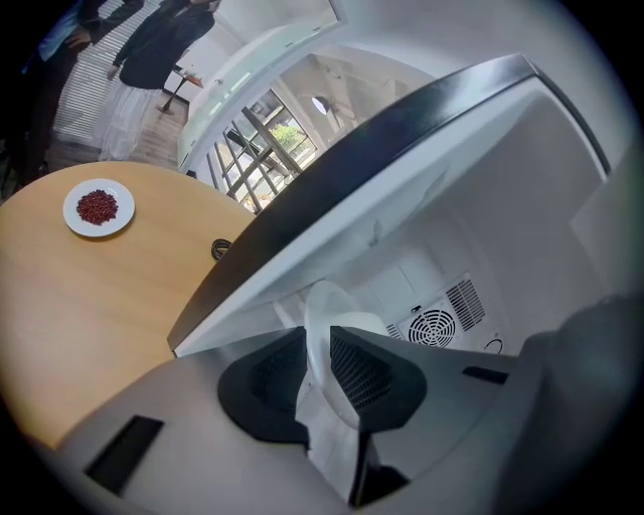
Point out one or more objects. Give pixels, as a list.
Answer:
- plate [325, 320]

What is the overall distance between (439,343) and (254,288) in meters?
0.293

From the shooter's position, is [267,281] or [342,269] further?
[342,269]

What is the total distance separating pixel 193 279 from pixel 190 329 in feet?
0.704

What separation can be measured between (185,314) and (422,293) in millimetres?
300

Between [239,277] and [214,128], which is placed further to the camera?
[214,128]

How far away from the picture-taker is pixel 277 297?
0.103 meters

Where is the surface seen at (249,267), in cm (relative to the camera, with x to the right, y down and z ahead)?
(-3.2, 0.6, 6.6)

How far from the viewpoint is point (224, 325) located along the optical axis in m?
0.091

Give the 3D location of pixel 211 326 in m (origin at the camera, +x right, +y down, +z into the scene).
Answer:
(-0.073, 0.049, 0.085)

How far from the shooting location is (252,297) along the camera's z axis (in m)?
0.069

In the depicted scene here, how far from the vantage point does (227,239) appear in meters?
0.392

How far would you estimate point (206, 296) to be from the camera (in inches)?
3.21

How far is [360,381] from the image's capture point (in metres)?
0.068

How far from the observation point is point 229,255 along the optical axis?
0.232ft

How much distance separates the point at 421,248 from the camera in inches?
8.38

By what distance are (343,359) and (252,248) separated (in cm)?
8.4

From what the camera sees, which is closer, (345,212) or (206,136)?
(345,212)
